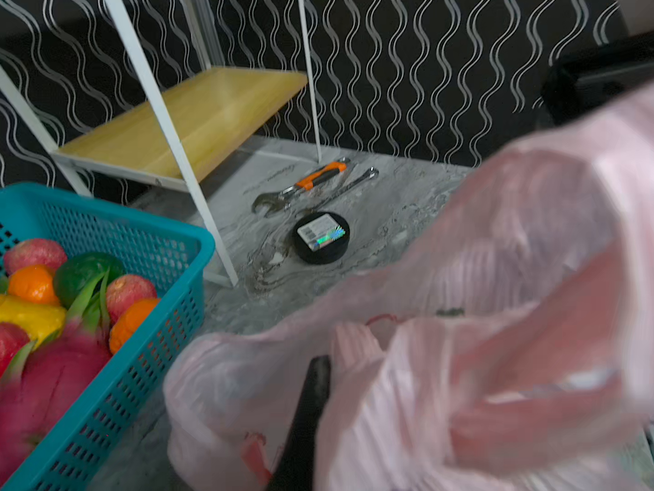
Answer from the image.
[INFO] depth to the black puck: 16.9 inches.
[INFO] gripper advance to level with the orange vegetable at x=121, y=328: 6.0 inches.
[INFO] the orange vegetable at x=121, y=328 side relative to gripper (left/right): Left.
